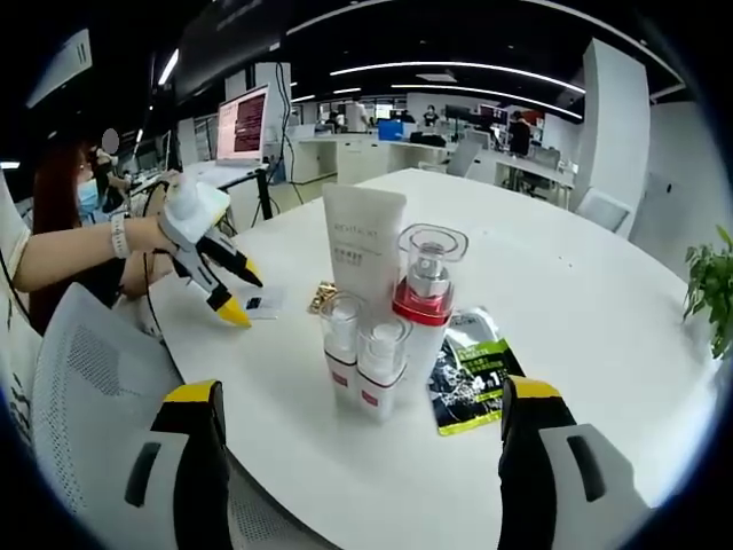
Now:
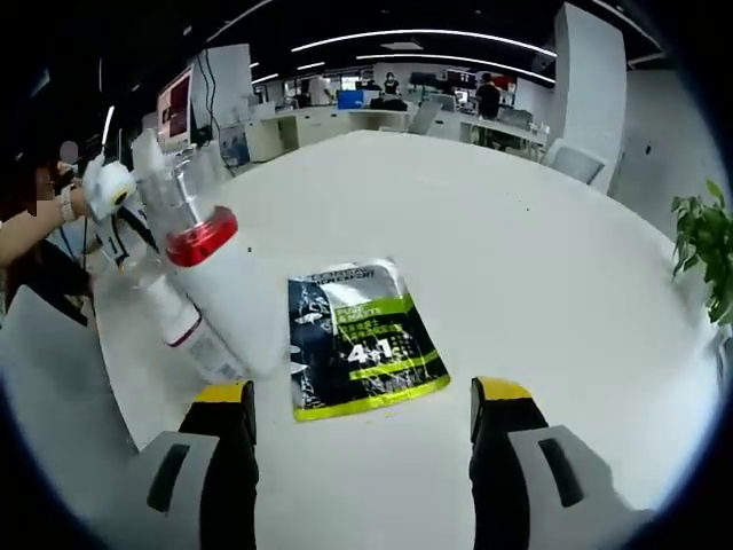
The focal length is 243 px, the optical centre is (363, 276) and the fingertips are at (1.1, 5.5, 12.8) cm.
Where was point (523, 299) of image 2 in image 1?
[573, 342]
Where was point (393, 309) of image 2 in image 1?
[495, 350]
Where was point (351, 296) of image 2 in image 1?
[463, 338]
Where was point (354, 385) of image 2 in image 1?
[479, 407]
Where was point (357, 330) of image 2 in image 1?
[475, 365]
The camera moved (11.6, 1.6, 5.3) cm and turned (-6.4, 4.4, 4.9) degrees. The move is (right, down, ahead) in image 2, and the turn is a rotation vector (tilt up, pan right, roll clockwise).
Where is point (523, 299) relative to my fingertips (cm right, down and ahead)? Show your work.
In image 1: (573, 342)
Lens distortion: too large to triangulate
Estimated depth ~ 21.8 cm
Right of the camera ~ 17.2 cm
Down from the camera ~ 2.5 cm
From the fingertips = (right, down, depth) - fingertips = (17.2, 2.5, 21.8) - (1.1, 5.5, 12.8) = (16.1, -3.0, 9.0) cm
Between the fingers? no
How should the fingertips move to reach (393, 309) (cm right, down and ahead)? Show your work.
In image 1: (495, 350)
Lens distortion: too large to triangulate
Estimated depth ~ 21.4 cm
Right of the camera = (x - centre x) * depth / focal length = (393 - 363) * 21.4 / 243 = 2.6 cm
Down from the camera = (y - centre y) * depth / focal length = (309 - 276) * 21.4 / 243 = 2.9 cm
From the fingertips = (right, down, depth) - fingertips = (2.6, 2.9, 21.4) - (1.1, 5.5, 12.8) = (1.5, -2.6, 8.6) cm
Between the fingers? no
